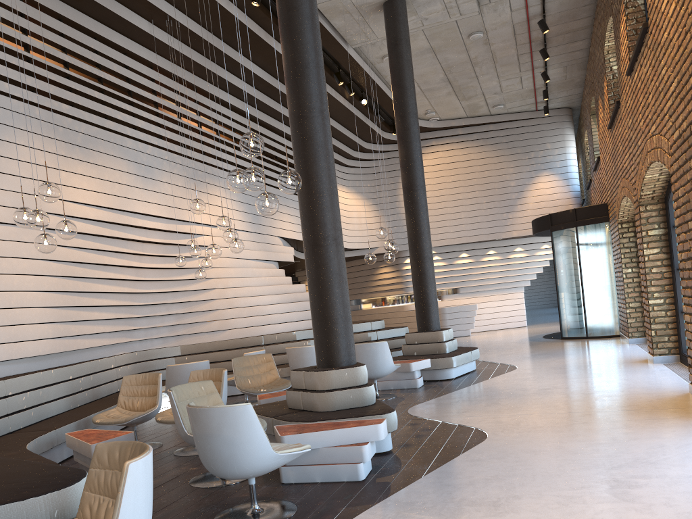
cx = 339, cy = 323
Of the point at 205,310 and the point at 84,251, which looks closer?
the point at 84,251

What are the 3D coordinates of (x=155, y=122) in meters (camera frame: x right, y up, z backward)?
(-2.78, 3.04, -9.00)

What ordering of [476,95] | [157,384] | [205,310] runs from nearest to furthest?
[157,384], [205,310], [476,95]

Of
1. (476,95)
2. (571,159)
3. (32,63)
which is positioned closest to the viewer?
(32,63)

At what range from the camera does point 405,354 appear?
9.60 metres

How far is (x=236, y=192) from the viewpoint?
4209 millimetres

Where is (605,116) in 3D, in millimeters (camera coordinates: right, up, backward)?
(4947, 3846, -11050)

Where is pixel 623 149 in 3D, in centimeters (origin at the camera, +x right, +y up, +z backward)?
(436, 267, -914)

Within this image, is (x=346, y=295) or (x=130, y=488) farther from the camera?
(x=346, y=295)

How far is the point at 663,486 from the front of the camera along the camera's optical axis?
347 cm

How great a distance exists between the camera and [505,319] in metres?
18.7

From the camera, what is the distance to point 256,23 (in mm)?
9584

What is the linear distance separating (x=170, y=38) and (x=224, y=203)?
2.94 m

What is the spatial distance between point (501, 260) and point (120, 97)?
1275cm

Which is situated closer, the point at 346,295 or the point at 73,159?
the point at 346,295

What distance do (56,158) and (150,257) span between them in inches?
88.1

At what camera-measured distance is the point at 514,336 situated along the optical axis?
15.5 metres

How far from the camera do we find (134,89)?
8651mm

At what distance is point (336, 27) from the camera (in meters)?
10.2

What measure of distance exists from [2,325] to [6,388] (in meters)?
0.71

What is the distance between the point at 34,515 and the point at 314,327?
3138 millimetres

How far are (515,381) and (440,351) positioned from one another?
1.54m

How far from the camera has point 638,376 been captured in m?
7.30
